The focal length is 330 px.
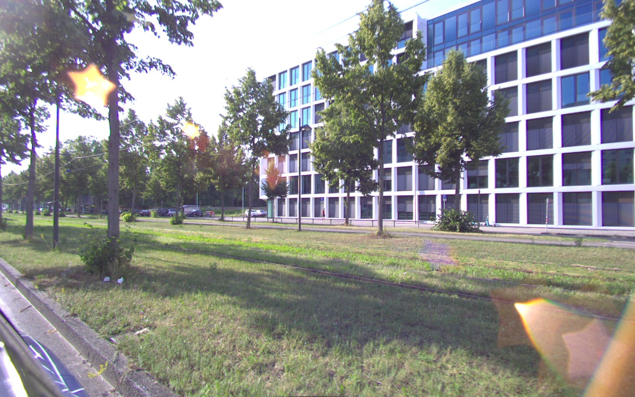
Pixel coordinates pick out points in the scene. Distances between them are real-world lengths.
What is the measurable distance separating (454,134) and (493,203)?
41.3 feet

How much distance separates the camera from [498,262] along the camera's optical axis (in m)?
8.33

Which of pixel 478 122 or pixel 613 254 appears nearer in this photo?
pixel 613 254

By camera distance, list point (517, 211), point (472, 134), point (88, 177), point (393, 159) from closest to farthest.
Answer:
1. point (472, 134)
2. point (517, 211)
3. point (393, 159)
4. point (88, 177)

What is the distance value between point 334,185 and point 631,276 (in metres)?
25.2

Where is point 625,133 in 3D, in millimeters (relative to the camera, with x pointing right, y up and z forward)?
(25576, 5067, 26984)

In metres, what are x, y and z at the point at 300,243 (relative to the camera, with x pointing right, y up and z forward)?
(-0.49, -1.81, 13.38)

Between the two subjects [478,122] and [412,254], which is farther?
[478,122]

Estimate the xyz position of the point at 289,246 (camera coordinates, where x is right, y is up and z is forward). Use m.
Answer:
(-0.84, -1.76, 12.05)

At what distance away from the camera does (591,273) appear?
692cm

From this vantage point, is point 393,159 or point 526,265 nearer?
point 526,265

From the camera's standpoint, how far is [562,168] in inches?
1165

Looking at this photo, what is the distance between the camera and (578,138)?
2896 cm

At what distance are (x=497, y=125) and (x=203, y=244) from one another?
749 inches

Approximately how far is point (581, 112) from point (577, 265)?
93.8 ft

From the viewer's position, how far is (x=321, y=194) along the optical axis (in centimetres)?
4868

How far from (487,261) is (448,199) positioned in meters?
29.6

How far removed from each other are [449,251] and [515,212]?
26.1m

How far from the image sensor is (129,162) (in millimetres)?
32715

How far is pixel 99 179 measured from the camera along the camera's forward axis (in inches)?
1621

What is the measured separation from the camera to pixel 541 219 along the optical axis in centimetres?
3061

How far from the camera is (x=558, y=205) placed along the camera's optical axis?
97.0 feet

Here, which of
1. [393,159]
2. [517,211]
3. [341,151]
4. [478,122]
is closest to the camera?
[341,151]
